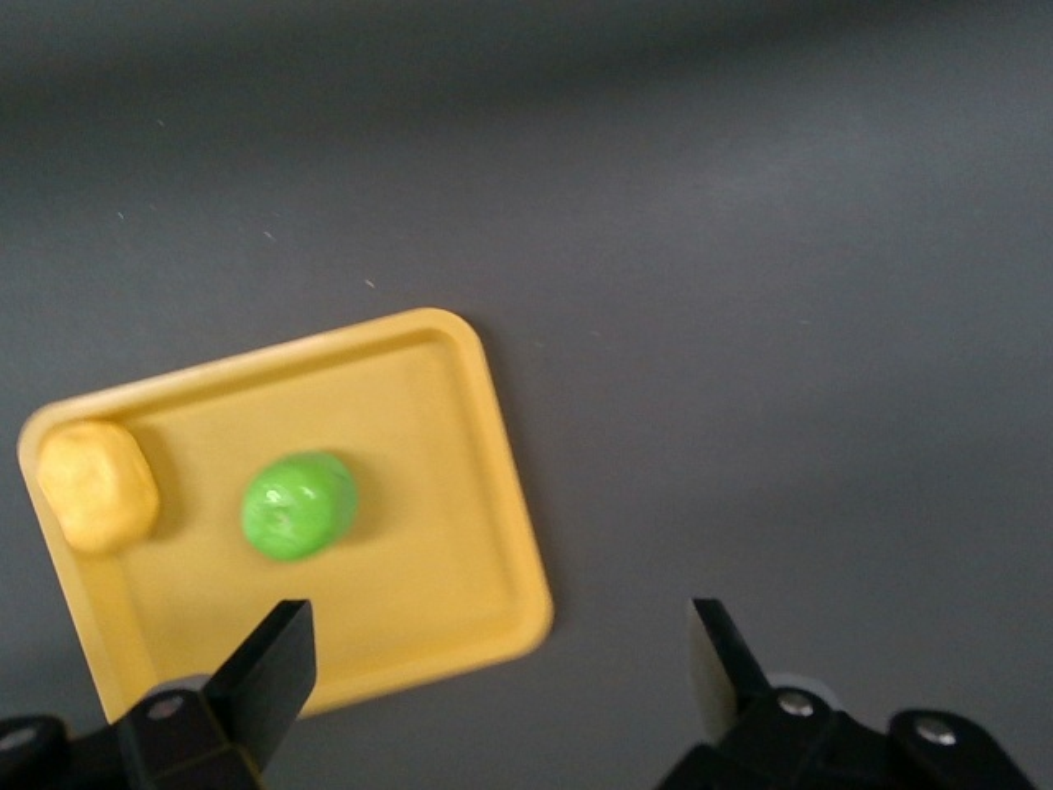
The breadth of the tray is about 337 mm.
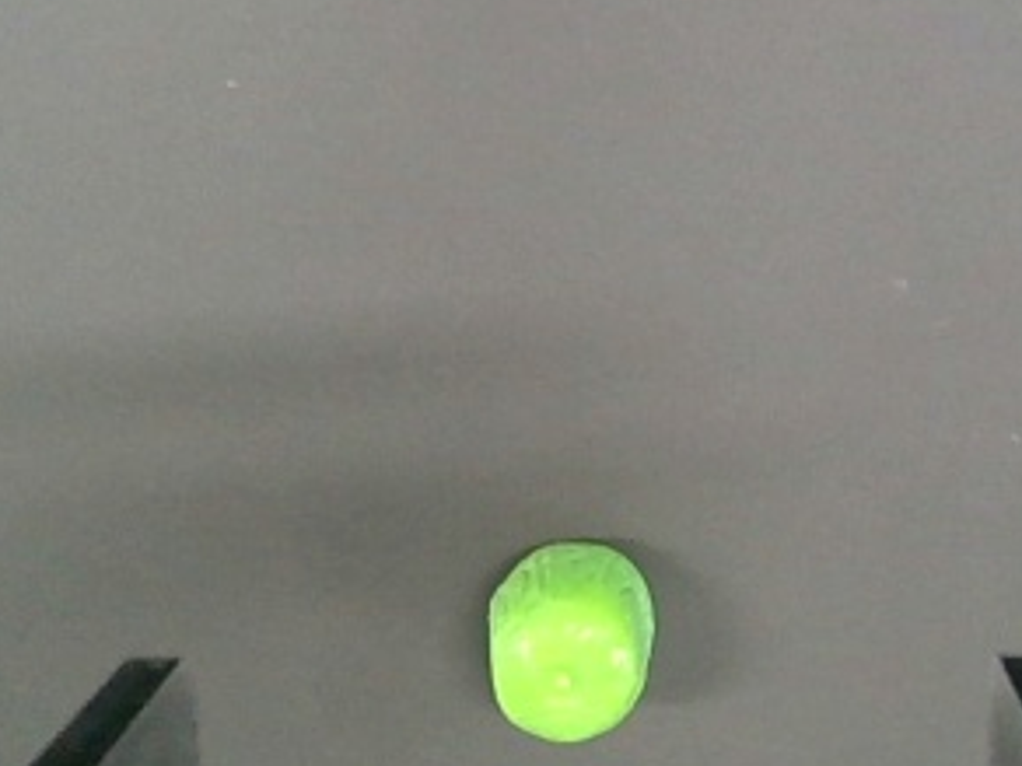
The breadth of the apple is about 69 mm.
